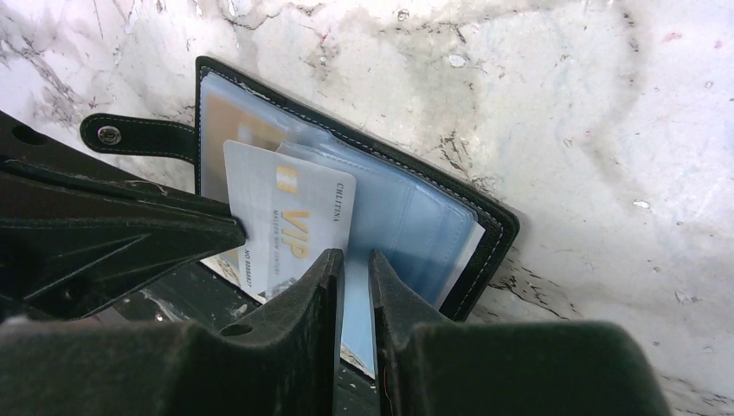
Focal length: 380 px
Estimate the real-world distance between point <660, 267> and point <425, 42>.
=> roughly 94 mm
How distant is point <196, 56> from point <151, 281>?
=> roughly 107 mm
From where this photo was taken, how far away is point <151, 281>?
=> roughly 162 mm
